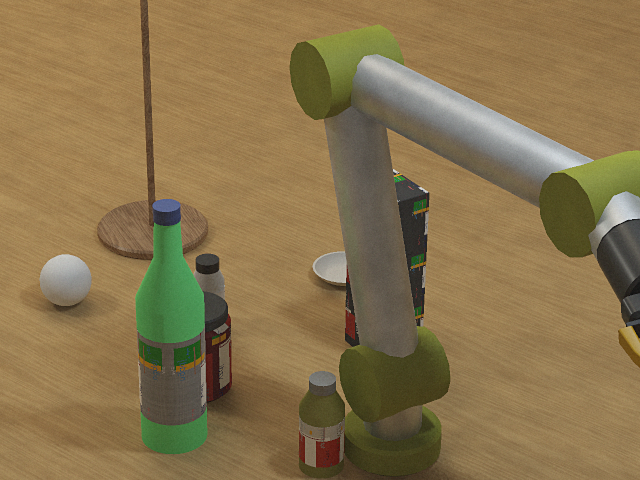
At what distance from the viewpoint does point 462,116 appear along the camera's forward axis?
1.761 m

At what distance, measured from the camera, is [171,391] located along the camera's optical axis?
76.72 inches

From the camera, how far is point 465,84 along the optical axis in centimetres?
290.0

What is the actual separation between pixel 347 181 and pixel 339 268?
491 millimetres

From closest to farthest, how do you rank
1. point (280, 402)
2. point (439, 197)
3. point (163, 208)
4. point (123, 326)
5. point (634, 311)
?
1. point (634, 311)
2. point (163, 208)
3. point (280, 402)
4. point (123, 326)
5. point (439, 197)

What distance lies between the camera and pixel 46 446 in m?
2.001

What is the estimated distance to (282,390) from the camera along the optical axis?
2106 millimetres

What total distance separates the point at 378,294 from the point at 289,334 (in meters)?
0.339

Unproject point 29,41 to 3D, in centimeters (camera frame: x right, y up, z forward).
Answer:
(-50.5, 34.5, 303.7)

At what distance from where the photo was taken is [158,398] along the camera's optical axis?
1.956m

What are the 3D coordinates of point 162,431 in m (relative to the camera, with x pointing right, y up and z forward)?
(-0.178, -0.217, 1.977)

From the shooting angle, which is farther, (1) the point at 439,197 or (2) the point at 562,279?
(1) the point at 439,197

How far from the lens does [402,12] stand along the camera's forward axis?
3176 mm

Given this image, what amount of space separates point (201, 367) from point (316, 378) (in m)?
0.135

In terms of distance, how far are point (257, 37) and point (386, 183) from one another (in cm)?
123.4

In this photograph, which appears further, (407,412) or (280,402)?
(280,402)

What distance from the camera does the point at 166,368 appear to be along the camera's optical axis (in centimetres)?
193.4
